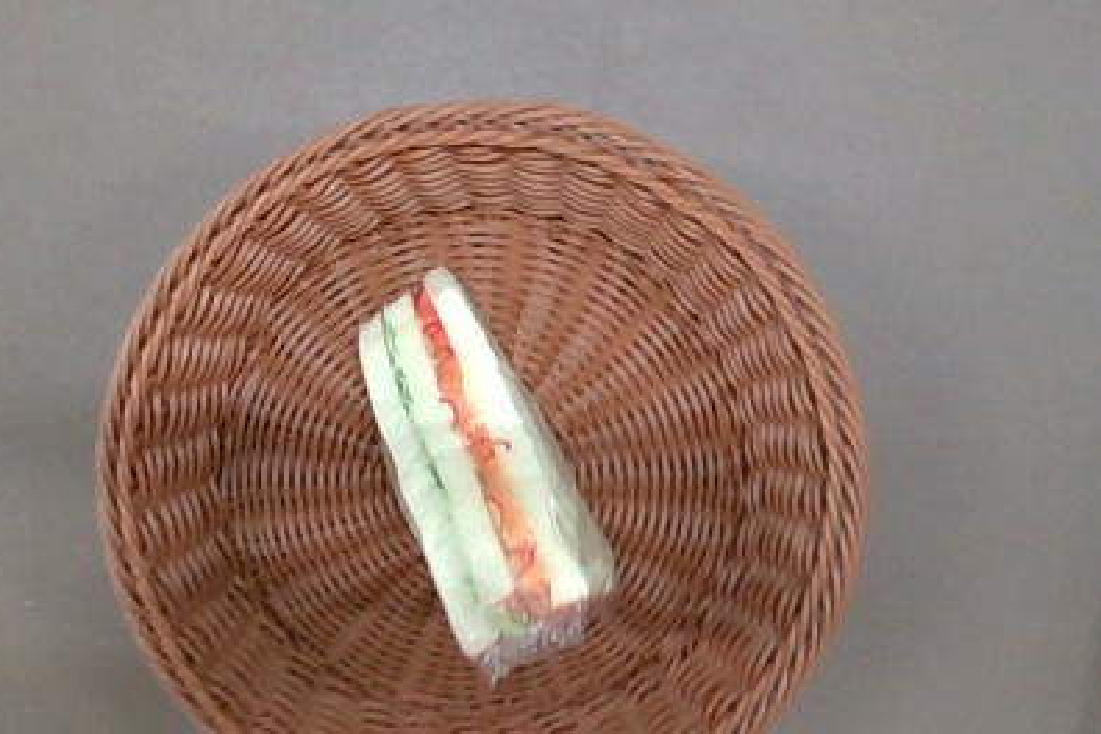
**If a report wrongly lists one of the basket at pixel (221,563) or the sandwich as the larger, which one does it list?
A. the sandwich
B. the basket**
A

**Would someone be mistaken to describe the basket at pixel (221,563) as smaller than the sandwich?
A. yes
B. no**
A

